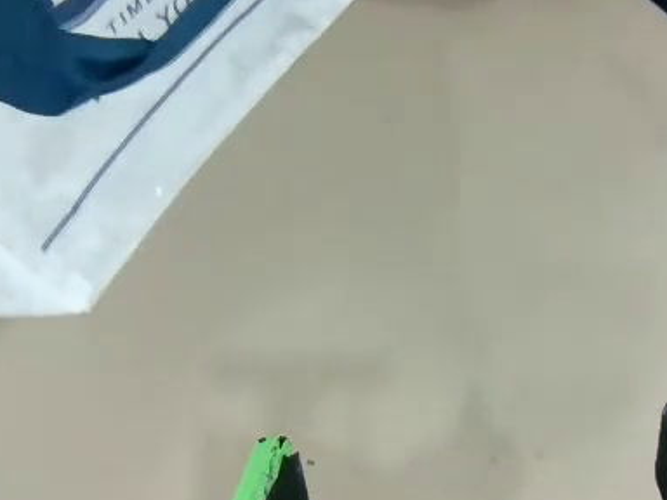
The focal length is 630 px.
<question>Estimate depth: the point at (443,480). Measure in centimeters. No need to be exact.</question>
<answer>Roughly 29 cm.</answer>
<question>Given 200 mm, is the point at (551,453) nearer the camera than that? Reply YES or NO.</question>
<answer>NO</answer>
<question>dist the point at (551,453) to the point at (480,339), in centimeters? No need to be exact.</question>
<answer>About 7 cm, straight-line.</answer>
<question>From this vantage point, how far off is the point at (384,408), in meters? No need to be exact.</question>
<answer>That's 0.30 m.</answer>
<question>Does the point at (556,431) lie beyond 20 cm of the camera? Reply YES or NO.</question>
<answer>YES</answer>
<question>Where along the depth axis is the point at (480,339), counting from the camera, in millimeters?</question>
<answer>The depth is 313 mm.</answer>
